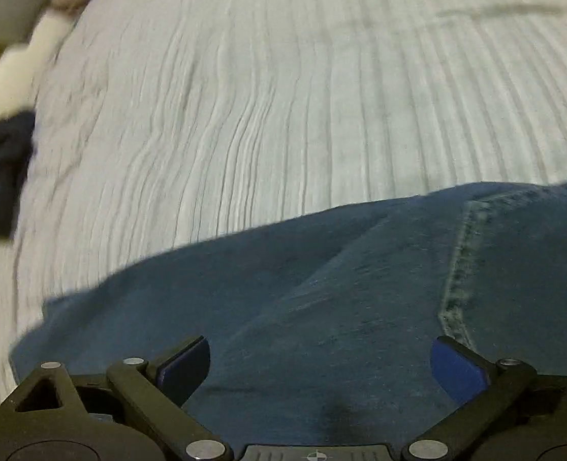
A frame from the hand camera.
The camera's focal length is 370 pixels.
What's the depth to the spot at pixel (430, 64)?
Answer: 11.3 in.
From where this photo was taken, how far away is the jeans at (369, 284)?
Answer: 9.5 in.
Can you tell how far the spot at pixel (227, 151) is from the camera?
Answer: 14.8 in.
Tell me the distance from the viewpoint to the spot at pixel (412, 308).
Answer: 8.6 in.
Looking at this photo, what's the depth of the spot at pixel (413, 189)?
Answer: 10.2 in.
